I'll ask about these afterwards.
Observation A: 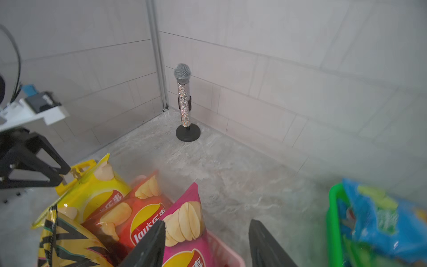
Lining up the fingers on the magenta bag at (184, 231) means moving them 3.8 cm to the left and 14.5 cm down.
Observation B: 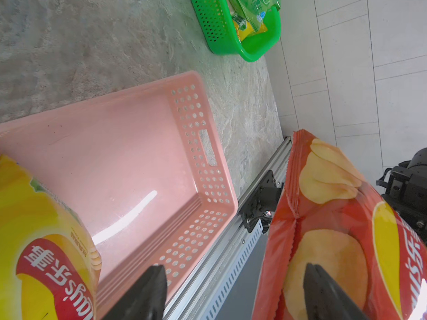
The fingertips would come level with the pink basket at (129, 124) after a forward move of 26.7 cm.
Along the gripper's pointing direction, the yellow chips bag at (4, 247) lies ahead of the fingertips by 4.0 cm.
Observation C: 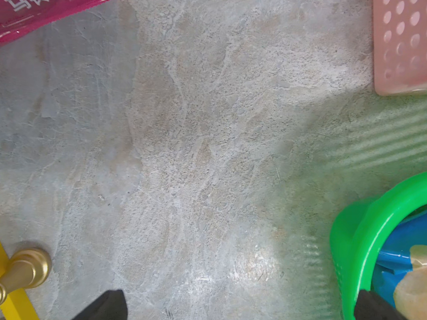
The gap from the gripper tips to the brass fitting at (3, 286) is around 18.3 cm.
